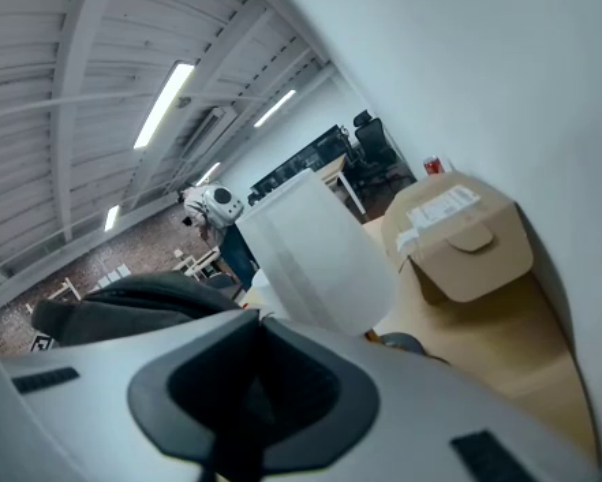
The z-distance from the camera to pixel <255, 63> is 107.4 inches.
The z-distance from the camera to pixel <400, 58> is 17.6 inches.
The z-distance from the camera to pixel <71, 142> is 46.1 inches.
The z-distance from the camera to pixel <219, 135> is 148.8 inches.
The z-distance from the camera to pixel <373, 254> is 9.1 inches.
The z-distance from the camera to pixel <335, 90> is 148.2 inches.
